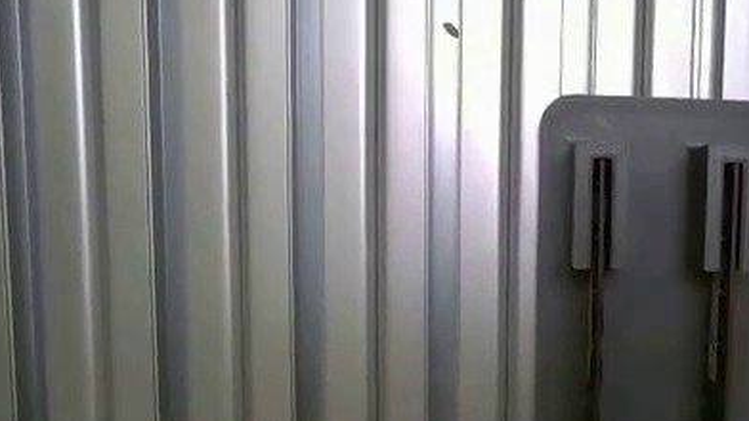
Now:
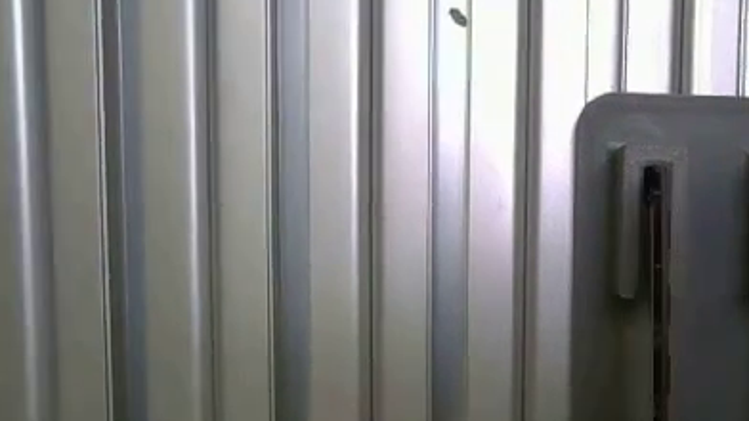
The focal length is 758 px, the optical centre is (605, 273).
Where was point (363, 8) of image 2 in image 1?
[364, 24]
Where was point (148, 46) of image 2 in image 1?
[183, 56]
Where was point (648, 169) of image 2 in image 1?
[597, 160]
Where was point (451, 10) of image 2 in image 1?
[445, 24]
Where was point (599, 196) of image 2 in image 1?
[562, 183]
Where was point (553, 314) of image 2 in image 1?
[525, 284]
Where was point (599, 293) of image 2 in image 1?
[563, 266]
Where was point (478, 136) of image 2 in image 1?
[461, 132]
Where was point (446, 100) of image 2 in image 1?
[434, 102]
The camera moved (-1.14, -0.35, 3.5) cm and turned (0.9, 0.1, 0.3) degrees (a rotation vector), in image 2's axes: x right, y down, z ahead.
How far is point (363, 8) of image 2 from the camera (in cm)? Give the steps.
Match in image 1: (364, 24)
Lens distortion: small
Corrected for the turn = (364, 24) rotated by (-0.9, -0.1, -0.3) degrees = (362, 38)
Parallax in y = 38 − 8 = 30 px
Pixels from centre = 38 − 273 = -235 px
Depth = (focal length × move down − pixels from centre × move ahead) ÷ parallax = (758 × (-0.35) − (-235) × 3.5) ÷ 30 = (-265.3 − (-822.5)) ÷ 30 = 557.2 ÷ 30 = 18.6 cm
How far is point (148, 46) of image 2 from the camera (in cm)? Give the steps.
Match in image 1: (183, 56)
Lens distortion: small
Corrected for the turn = (183, 56) rotated by (-0.9, -0.1, -0.3) degrees = (182, 71)
Parallax in x = 182 − 148 = 34 px
Pixels from centre = 182 − 605 = -423 px
Depth = (focal length × move right − pixels from centre × move ahead) ÷ parallax = (758 × (-1.14) − (-423) × 3.5) ÷ 34 = (-864.12 − (-1480.5)) ÷ 34 = 616.38 ÷ 34 = 18.1 cm
